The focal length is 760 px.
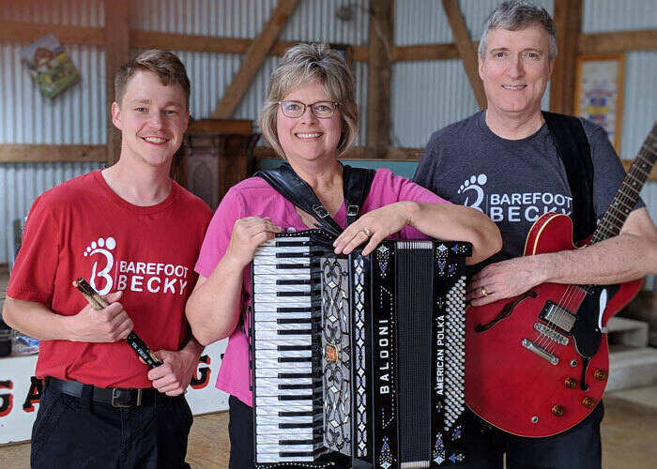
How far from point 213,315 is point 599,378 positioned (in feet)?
4.04

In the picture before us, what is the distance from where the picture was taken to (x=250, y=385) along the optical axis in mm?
2049

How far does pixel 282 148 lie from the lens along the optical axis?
2248mm

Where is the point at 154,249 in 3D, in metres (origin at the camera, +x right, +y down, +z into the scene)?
(-0.51, 0.04, 2.24)

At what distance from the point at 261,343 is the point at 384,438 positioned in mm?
410

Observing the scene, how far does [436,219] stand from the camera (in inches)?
82.0

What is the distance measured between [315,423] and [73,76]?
8.70 m

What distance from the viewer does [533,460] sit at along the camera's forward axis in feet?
7.85

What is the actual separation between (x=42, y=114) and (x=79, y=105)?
1.59ft

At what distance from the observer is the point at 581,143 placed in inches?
94.1

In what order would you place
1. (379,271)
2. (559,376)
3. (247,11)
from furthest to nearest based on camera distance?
(247,11)
(559,376)
(379,271)

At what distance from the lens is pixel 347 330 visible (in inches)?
78.2

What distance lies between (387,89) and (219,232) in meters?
10.0

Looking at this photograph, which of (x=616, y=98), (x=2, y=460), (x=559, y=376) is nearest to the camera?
(x=559, y=376)

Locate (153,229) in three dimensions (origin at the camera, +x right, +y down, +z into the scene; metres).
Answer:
(-0.52, -0.02, 2.25)

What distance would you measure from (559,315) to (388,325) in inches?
26.8

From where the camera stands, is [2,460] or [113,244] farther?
[2,460]

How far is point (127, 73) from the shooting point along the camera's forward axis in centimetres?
226

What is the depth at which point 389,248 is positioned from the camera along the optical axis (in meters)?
1.99

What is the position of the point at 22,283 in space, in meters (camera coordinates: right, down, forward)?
(-0.86, 0.14, 2.14)

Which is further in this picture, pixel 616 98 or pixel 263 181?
pixel 616 98

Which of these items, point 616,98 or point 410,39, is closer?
point 616,98

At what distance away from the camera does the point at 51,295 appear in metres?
2.20
